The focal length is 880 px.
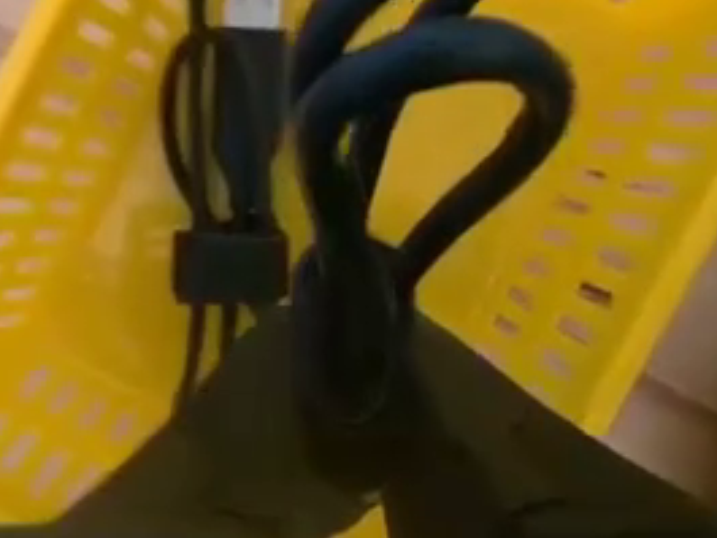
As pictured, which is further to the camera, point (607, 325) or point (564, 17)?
point (564, 17)

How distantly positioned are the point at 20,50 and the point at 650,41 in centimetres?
12.9

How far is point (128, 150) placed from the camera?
0.19m

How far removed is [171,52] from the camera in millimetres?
176

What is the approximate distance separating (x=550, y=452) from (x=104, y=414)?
141 millimetres

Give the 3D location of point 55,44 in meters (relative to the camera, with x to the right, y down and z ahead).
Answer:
(-0.051, -0.037, 0.140)

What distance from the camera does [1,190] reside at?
0.15 m

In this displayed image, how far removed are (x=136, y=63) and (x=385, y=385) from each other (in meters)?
0.11

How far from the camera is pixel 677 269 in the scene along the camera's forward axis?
148mm

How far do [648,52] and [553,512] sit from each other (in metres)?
0.15

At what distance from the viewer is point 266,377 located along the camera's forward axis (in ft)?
0.28

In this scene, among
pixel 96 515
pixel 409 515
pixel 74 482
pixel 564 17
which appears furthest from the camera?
pixel 564 17

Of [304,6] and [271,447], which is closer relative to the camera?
[271,447]

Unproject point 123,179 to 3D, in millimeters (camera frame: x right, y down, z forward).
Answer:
(-53, -20, 193)

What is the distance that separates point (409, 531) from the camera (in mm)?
91

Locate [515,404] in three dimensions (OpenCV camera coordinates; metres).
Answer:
(0.014, 0.012, 0.082)

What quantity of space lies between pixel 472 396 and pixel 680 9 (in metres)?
0.13

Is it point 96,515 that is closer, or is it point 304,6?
point 96,515

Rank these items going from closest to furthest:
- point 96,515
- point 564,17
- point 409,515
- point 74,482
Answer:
point 96,515 < point 409,515 < point 74,482 < point 564,17

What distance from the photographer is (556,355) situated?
6.64 inches

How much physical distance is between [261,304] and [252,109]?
39 mm

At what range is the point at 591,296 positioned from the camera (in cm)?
16.8

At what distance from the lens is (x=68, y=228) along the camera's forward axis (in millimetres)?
182
